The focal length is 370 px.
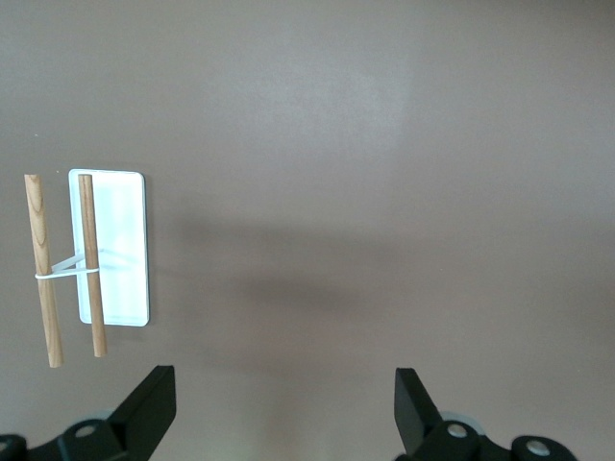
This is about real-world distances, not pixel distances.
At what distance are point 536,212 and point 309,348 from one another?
0.405m

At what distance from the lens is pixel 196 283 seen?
0.577 metres

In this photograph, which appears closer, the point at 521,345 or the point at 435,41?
the point at 435,41

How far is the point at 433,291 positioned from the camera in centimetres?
58.0

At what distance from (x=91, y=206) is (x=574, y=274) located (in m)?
0.694

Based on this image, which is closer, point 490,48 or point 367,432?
point 490,48

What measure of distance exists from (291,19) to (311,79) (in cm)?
8.0

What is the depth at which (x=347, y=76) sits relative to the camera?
51.1 centimetres

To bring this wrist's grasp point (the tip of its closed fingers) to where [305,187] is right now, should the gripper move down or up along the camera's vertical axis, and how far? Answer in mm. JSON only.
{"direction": "up", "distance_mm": 131}

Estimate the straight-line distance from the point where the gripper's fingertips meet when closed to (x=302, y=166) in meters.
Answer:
0.407

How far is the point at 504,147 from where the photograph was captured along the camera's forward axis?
0.532m

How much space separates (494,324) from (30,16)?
0.803m

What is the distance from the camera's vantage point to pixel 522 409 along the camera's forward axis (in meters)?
0.625

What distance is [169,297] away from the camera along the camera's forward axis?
1.910 ft

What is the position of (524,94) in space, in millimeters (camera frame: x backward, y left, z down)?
(-516, -299, -196)

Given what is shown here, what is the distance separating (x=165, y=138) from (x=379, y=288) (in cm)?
38.6

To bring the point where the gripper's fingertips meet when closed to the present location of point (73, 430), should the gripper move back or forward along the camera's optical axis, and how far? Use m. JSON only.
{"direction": "back", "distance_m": 0.061}

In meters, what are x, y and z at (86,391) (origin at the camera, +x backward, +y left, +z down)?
(-0.619, 0.377, 0.263)

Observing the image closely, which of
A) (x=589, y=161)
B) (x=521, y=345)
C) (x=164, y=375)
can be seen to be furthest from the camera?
(x=521, y=345)

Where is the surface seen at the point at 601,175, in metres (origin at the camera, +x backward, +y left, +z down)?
(-0.540, -0.425, -0.087)

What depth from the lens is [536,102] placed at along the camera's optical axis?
1.700 ft

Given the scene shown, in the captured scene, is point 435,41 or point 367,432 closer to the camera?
point 435,41

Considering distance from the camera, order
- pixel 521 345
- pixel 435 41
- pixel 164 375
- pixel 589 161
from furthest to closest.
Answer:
pixel 521 345 → pixel 589 161 → pixel 435 41 → pixel 164 375

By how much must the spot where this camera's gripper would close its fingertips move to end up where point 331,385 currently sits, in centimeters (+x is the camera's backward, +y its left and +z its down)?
(-45.1, -4.4, 18.8)

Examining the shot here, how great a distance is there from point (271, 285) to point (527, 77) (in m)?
0.472

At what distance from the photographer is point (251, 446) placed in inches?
25.27

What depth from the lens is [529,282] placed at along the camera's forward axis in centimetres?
57.6
